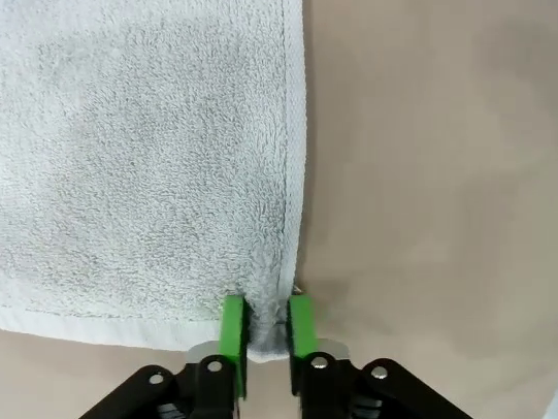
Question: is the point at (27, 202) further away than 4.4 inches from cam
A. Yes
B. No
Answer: A.

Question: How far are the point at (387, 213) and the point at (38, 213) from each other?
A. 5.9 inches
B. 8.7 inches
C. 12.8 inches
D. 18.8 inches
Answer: A.

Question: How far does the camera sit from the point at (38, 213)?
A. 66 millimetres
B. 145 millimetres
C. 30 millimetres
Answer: B.

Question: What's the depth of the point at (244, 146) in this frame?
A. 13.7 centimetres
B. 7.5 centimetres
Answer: A.

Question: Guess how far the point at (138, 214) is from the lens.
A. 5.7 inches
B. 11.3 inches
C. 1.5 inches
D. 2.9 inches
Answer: A.

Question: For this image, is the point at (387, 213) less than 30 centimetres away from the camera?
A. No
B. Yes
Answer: B.

